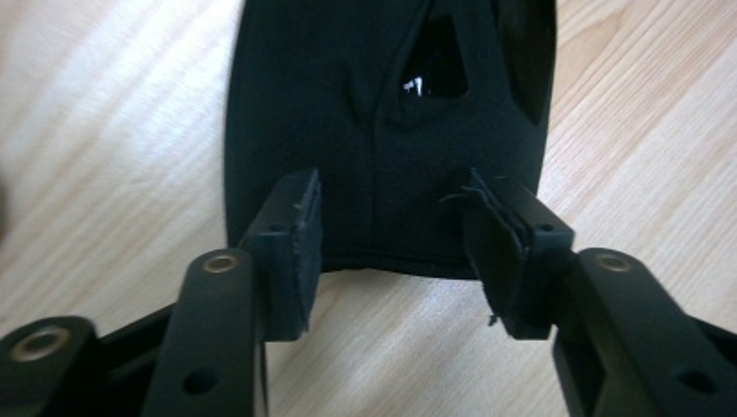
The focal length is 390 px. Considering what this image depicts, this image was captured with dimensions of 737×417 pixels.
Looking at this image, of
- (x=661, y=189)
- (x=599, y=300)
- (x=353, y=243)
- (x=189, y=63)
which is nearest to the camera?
(x=599, y=300)

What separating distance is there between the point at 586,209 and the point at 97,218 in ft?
0.516

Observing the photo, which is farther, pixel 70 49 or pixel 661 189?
pixel 661 189

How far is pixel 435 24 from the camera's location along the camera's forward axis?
106 mm

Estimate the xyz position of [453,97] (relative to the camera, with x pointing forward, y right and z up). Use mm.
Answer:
(105, 23, 30)

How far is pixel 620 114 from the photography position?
14.1 centimetres

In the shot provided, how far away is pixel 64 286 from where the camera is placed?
10.8 cm

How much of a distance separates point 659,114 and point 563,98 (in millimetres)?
40

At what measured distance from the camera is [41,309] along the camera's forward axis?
106 millimetres

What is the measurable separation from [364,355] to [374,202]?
2.01 inches

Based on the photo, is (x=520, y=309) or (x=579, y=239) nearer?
(x=520, y=309)

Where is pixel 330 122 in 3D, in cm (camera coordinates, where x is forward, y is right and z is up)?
(10.4, -1.0, 2.3)

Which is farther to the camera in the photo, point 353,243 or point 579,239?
point 579,239

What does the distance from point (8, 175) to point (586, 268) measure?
14.7 cm

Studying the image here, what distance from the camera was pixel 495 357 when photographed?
126 millimetres

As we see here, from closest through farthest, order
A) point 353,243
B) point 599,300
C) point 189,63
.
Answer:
point 599,300
point 353,243
point 189,63

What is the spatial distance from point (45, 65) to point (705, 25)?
23.2cm

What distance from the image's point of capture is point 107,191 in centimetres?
11.1

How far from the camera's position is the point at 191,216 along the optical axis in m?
0.115

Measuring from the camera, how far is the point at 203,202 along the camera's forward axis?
0.379ft

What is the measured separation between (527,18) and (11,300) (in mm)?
167

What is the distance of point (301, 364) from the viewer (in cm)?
11.6

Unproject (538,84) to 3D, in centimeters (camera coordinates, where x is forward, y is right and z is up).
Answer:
(11.3, 5.0, 3.6)
